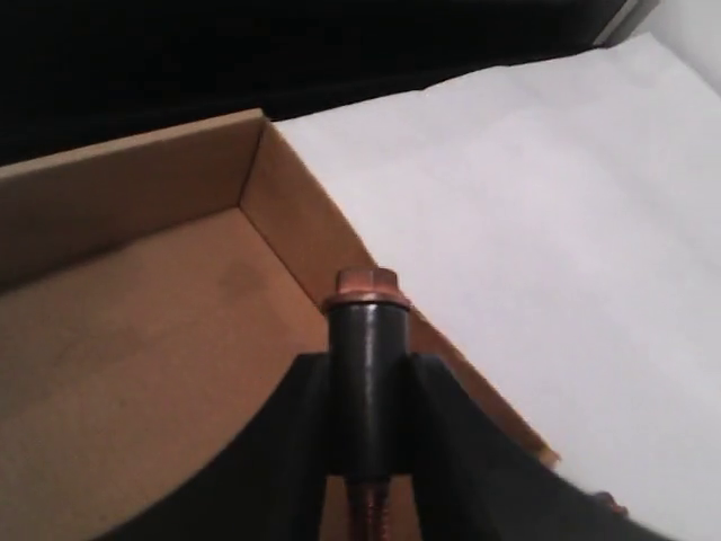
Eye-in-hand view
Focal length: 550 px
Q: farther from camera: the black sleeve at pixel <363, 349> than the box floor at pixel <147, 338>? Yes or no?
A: No.
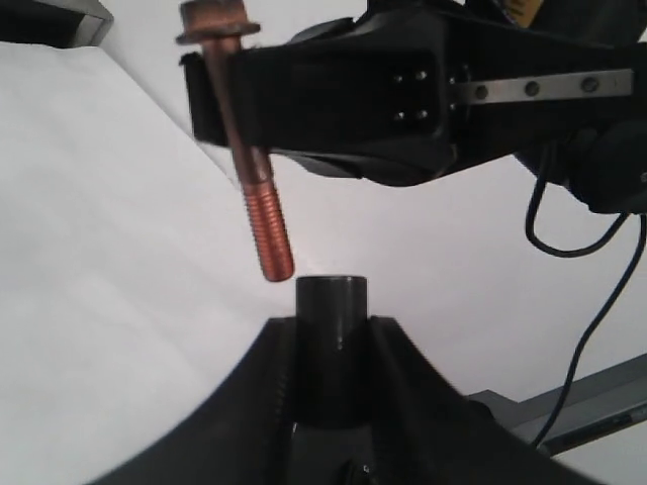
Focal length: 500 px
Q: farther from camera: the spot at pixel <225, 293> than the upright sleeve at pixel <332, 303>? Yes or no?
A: Yes.
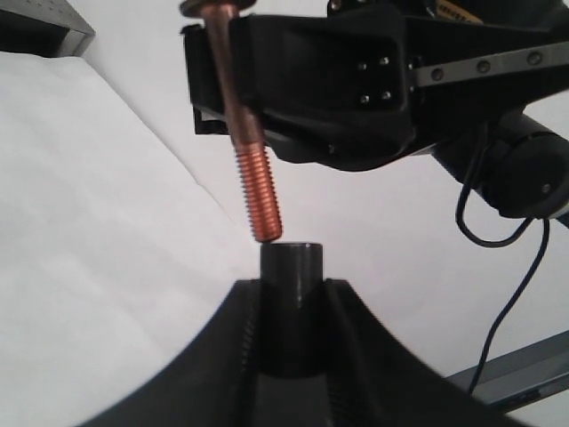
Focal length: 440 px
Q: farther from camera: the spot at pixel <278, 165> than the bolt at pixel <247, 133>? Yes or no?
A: Yes.
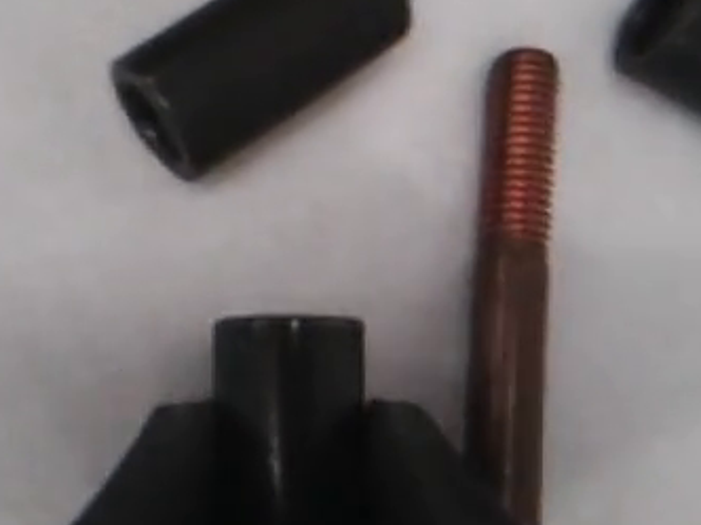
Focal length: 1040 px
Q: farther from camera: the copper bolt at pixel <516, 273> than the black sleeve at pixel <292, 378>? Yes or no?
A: Yes.
